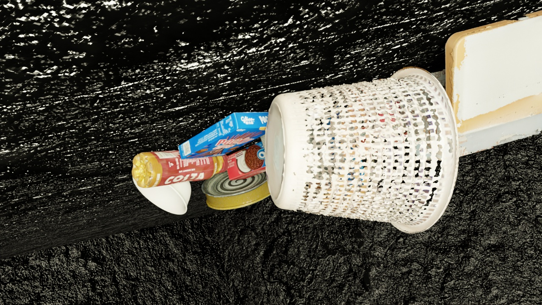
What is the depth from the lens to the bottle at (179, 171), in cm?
67.6
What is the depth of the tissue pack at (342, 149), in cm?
69.4
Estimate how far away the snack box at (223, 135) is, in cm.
61.3
